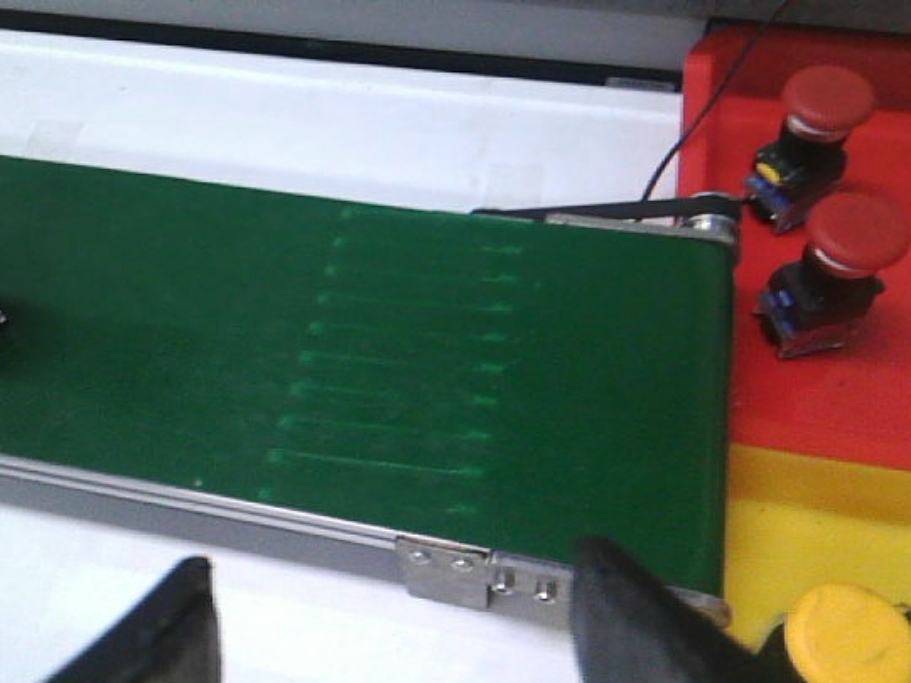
Tell me whether the yellow button at column 851, row 641 has to head closer to the camera or farther from the camera to reach the red plastic tray at column 854, row 403.
a) farther
b) closer
Answer:
a
Determine whether the yellow button at column 851, row 641 must move left or right to become horizontally centred in the image.
a) left
b) right
Answer:
a
in the photo, which way should the gripper shift sideways to get out of the way of the small red-capped push button at column 857, row 231?
a) left
b) right
Answer:
a
Hey, in this wrist-cam shot, is the red plastic tray at column 854, row 403 down or up from the yellow button at column 851, row 641?
a) down
b) up
Answer:
b
